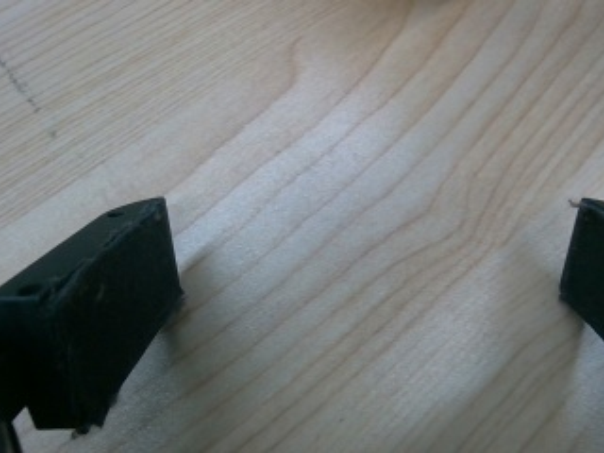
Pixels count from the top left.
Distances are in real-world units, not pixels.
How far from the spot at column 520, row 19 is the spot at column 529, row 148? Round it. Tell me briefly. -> They're about 0.05 meters apart.
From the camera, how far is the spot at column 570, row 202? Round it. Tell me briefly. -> Looks like 0.10 meters.
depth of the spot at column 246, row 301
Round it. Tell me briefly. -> I'd estimate 0.10 meters.
